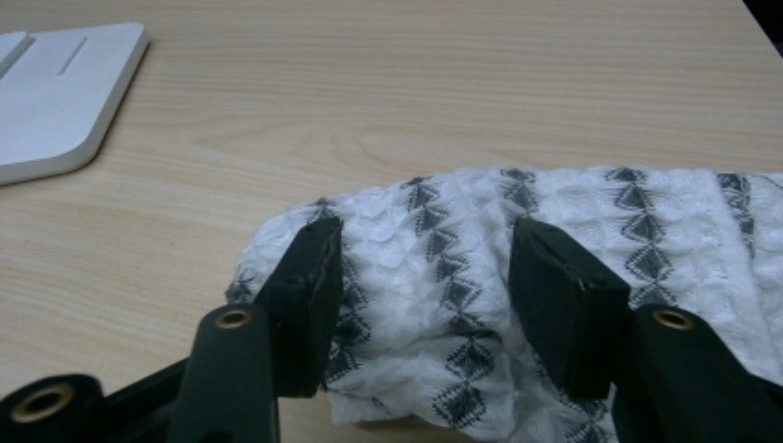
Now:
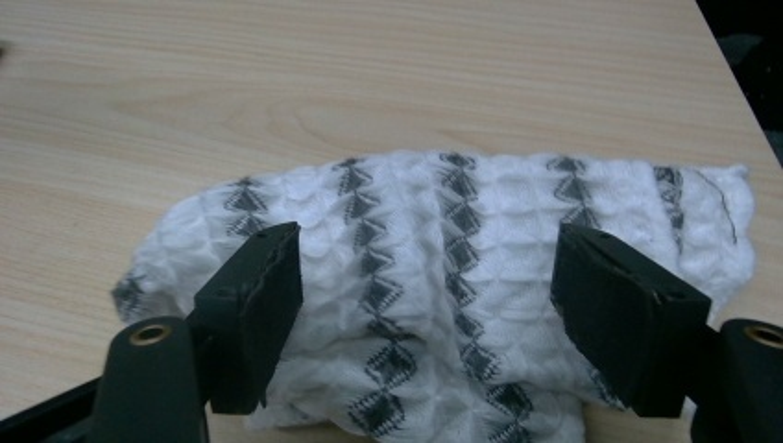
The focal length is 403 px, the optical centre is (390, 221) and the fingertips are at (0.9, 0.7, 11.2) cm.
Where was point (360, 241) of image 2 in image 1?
[433, 250]
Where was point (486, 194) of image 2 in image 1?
[547, 206]
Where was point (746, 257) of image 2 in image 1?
out of view
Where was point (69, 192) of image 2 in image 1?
[165, 217]
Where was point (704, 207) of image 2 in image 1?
[776, 212]
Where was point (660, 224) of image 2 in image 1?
[728, 229]
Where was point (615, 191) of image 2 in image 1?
[678, 198]
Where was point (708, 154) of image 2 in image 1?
[779, 161]
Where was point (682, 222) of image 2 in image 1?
[752, 227]
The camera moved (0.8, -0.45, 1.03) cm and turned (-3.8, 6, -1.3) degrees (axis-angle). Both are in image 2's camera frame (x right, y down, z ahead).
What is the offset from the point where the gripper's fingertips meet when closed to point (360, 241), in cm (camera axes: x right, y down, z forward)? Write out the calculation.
In image 1: (433, 250)
Lens distortion: small
With the camera's turn undone = (433, 250) rotated by (3.8, -6, 1.3) degrees = (390, 224)
Parallax in x = 390 − 360 = 30 px
Pixels from centre = 390 − 390 = 0 px
Depth = (focal length × move right − pixels from centre × move ahead) ÷ parallax = (403 × 0.8 − 0 × 1.03) ÷ 30 = (322.4 − 0) ÷ 30 = 322.4 ÷ 30 = 10.7 cm
Right of the camera = (x − centre x) × depth ÷ focal length = (360 − 390) × 10.7 ÷ 403 = -0.8 cm
Down from the camera = (y − centre y) × depth ÷ focal length = (241 − 221) × 10.7 ÷ 403 = 0.5 cm
Offset = (right, down, depth) − fingertips = (-0.8, 0.5, 10.7) − (0.9, 0.7, 11.2) = (-1.7, -0.2, -0.5) cm
Is that point where the fingertips would close? yes
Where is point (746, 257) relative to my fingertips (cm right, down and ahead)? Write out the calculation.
In image 1: out of view, so can't triangulate
Depth ≈ 10.5 cm
Right of the camera = (x − centre x) × depth ÷ focal length = (746 − 390) × 10.5 ÷ 403 = 9.3 cm
Down from the camera = (y − centre y) × depth ÷ focal length = (257 − 221) × 10.5 ÷ 403 = 0.9 cm
Offset = (right, down, depth) − fingertips = (9.3, 0.9, 10.5) − (0.9, 0.7, 11.2) = (8.4, 0.2, -0.7) cm
Is that point where the fingertips would close? no
